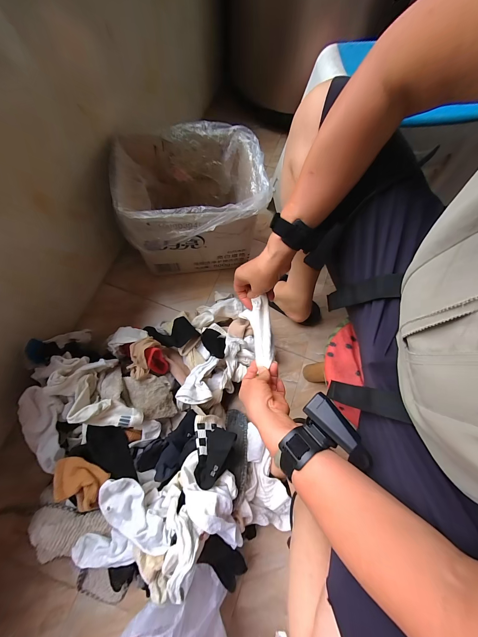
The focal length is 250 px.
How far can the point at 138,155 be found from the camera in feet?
1.93

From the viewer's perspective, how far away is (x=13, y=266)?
467mm

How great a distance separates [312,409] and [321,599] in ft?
0.59

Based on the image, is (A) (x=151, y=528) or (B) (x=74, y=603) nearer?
(A) (x=151, y=528)

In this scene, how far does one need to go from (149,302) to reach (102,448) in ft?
1.19

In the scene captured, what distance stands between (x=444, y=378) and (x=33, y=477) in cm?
76.4

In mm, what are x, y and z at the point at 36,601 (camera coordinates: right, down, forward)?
(-388, 542, 470)

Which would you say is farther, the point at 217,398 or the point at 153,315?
the point at 153,315

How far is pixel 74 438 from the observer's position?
494mm

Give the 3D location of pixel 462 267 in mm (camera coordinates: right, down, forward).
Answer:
(167, -38, 183)

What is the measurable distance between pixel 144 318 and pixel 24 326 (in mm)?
248

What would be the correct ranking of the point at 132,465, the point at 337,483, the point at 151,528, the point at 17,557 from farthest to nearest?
the point at 17,557 > the point at 132,465 > the point at 151,528 > the point at 337,483

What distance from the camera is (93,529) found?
17.99 inches

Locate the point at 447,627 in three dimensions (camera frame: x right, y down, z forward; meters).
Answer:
(0.137, 0.202, 0.161)

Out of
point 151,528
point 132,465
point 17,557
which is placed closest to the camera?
point 151,528

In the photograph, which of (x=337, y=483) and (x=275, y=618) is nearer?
(x=337, y=483)

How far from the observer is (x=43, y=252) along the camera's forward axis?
0.48m

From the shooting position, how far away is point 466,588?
17.1 centimetres

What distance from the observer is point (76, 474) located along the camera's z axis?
42.0cm

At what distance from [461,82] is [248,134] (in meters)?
0.44

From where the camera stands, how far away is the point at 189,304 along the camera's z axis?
683mm

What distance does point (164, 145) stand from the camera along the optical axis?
0.58m

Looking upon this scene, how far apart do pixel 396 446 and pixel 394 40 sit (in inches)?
16.16
